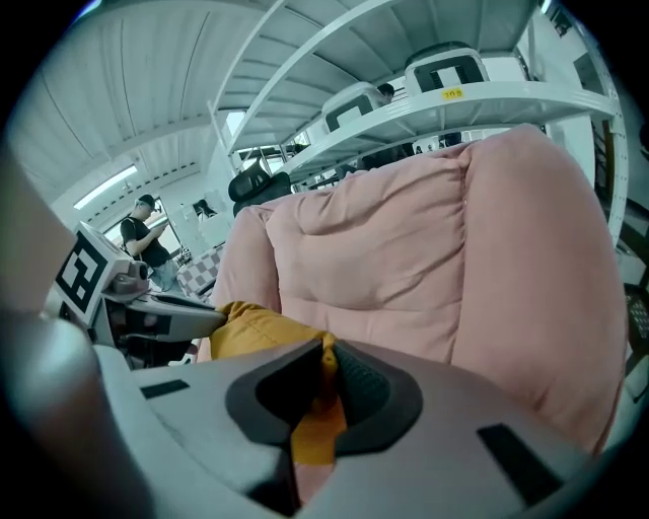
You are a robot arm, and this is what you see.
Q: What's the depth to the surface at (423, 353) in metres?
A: 0.167 m
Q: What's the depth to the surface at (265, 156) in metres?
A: 3.626 m
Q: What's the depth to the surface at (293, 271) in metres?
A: 0.288 m
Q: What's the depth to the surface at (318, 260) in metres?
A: 0.247 m
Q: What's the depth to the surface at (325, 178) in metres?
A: 2.561 m
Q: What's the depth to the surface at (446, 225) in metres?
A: 0.150 m
